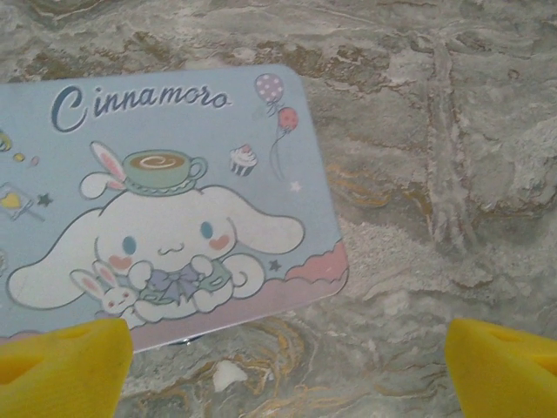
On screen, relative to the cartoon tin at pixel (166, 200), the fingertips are lower.
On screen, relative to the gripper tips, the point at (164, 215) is higher.
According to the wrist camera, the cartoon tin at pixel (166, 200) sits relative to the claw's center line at 4 millimeters up.
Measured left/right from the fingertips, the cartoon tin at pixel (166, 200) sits 55 millimeters left.
